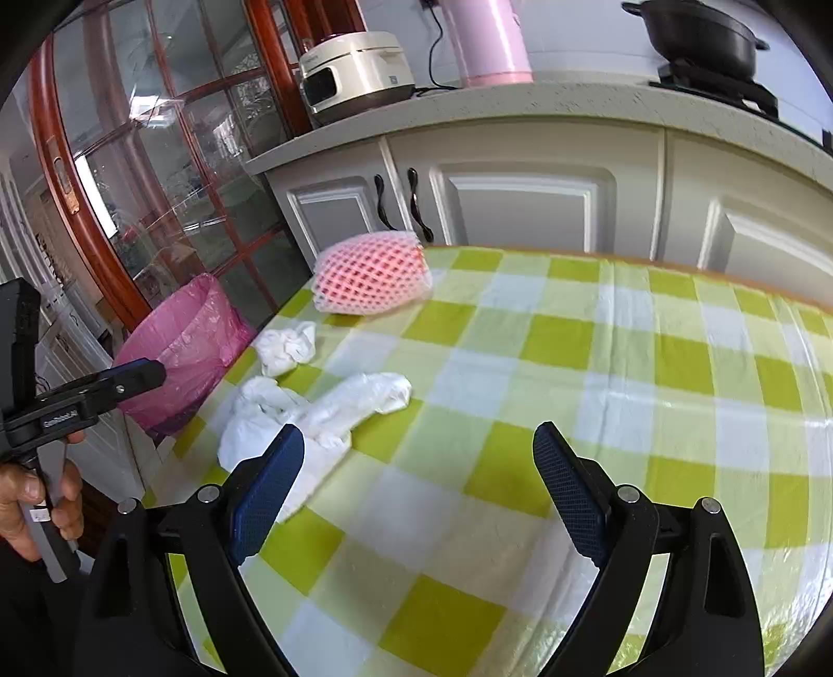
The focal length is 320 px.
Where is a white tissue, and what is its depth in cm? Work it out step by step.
Position in the image: (281, 349)
Endpoints: (281, 329), (295, 366)
Size in the image = √((295 - 281)² + (366 - 329)²) = 40 px
Physical size ≈ 3.9 cm
Depth = focal length · physical size / size in the image = 320 · 3.9 / 40 = 31.2 cm
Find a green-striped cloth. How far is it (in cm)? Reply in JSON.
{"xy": [432, 555], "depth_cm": 16.1}
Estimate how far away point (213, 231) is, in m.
0.685
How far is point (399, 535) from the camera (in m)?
0.175
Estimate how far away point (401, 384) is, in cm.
23.1
